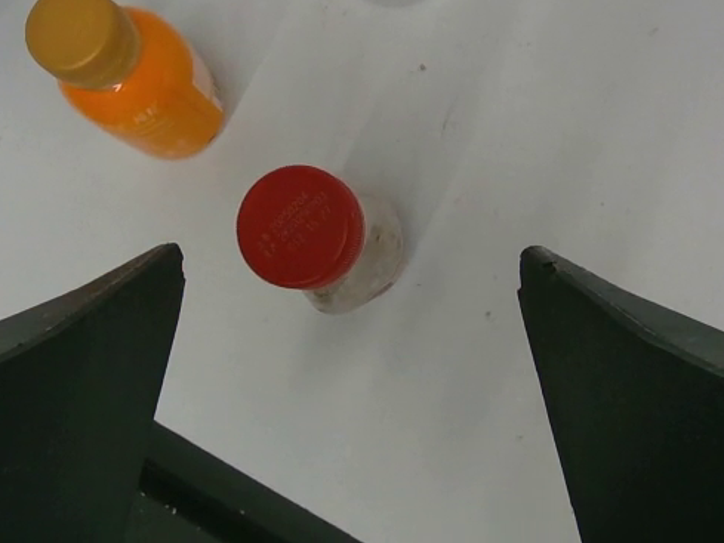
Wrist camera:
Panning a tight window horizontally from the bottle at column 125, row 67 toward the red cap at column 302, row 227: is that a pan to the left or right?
right
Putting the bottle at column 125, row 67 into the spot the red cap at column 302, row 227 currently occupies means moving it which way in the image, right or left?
right
